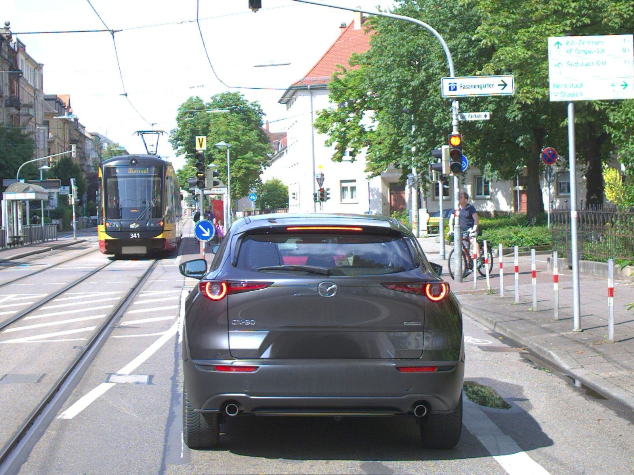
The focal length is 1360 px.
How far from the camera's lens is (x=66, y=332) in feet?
56.6

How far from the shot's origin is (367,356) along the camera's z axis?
8.21m

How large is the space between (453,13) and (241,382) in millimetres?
38724

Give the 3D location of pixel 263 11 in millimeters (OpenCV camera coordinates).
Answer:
(-1090, -4570, 27606)

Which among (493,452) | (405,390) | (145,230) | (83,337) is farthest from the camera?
(145,230)

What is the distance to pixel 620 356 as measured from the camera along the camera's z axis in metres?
14.2

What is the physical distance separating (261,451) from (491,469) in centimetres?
141

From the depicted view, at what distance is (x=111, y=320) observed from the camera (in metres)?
19.1

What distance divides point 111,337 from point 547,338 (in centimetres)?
539

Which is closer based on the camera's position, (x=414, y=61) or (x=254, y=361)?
(x=254, y=361)

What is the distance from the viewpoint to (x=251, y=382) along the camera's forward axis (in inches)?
317

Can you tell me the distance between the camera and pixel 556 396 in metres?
11.9

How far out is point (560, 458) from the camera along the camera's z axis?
29.0 ft

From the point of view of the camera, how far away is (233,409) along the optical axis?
8468mm

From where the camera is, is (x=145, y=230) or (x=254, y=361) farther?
(x=145, y=230)

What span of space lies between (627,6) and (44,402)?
82.7ft

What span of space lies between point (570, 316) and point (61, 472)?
1099cm

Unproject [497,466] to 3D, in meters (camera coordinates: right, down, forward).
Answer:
(1.12, 1.40, 8.40)

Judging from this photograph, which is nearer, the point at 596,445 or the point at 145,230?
the point at 596,445

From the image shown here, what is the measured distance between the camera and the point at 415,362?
8.13m

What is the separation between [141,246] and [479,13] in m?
13.5

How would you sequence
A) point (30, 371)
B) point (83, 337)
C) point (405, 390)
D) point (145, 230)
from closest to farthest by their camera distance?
point (405, 390) < point (30, 371) < point (83, 337) < point (145, 230)

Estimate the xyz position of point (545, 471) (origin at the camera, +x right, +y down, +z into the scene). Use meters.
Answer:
(1.39, 1.42, 8.29)
